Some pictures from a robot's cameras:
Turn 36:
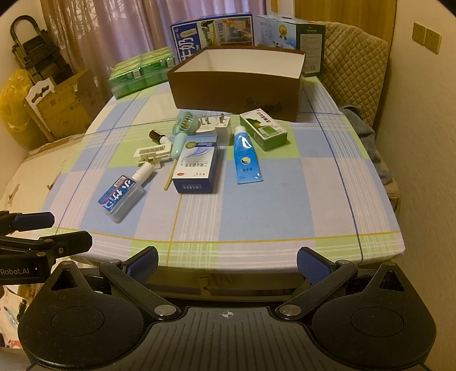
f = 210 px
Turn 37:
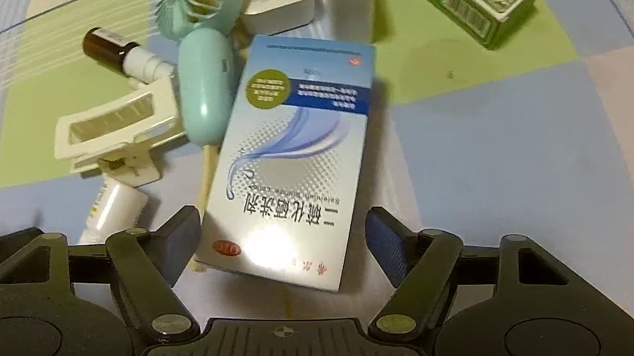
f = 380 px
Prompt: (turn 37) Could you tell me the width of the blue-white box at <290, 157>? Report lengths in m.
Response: The true width of the blue-white box at <290, 157> is 0.064 meters.

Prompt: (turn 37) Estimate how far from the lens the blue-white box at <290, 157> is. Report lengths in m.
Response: The blue-white box at <290, 157> has a depth from the camera of 0.168 meters.

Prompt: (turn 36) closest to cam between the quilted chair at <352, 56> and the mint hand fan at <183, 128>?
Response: The nearer to the camera, of the quilted chair at <352, 56> and the mint hand fan at <183, 128>, is the mint hand fan.

